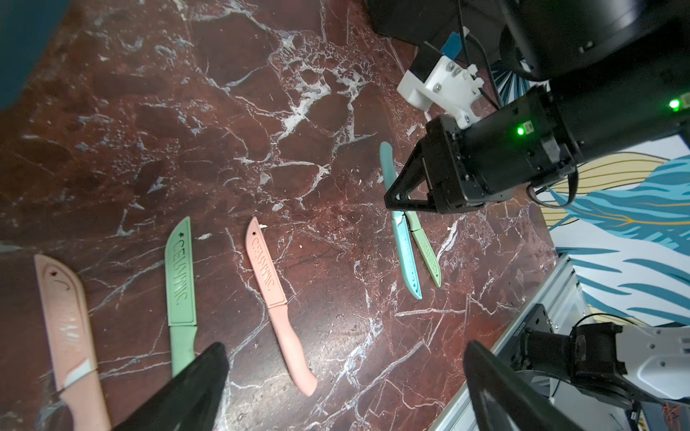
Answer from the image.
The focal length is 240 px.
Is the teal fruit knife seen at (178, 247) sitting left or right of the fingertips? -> Left
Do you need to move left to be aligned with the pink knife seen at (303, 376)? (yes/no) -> Yes
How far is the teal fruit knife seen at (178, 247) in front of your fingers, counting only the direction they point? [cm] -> 11.1 centimeters
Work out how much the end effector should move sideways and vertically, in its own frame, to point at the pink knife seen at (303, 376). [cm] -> 4.0 centimeters to the left, 14.7 centimeters down
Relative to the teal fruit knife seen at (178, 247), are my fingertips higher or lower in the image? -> Lower
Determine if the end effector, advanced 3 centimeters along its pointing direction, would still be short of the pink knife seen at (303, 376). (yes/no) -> Yes
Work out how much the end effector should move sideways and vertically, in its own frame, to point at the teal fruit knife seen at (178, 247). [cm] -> 14.2 centimeters to the left, 2.9 centimeters down
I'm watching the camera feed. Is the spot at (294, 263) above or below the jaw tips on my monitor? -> Above
